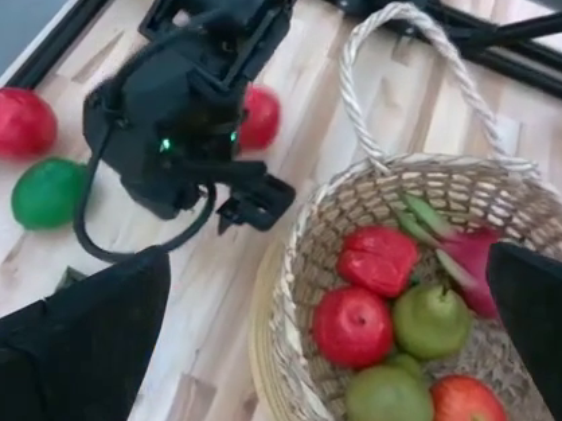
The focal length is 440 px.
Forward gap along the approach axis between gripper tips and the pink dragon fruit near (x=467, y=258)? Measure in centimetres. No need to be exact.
29
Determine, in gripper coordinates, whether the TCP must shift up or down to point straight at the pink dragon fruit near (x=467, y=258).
down
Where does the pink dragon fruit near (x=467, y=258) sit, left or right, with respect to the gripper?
right
